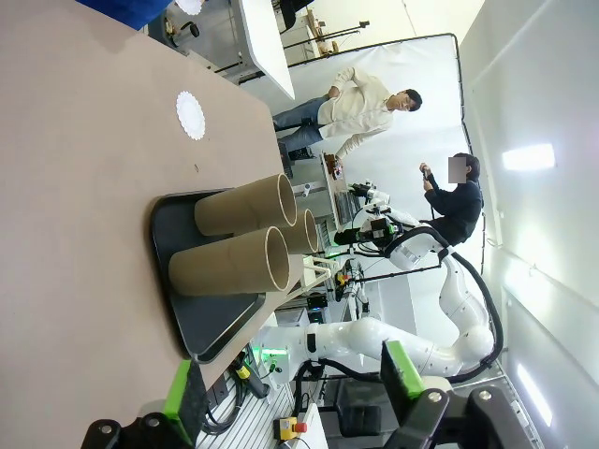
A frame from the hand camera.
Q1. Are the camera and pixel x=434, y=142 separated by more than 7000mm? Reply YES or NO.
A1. NO

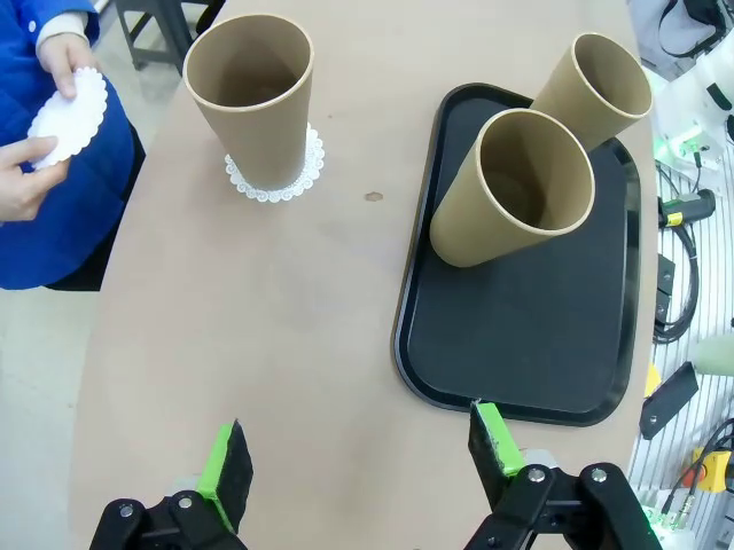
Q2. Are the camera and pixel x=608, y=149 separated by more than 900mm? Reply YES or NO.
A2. NO

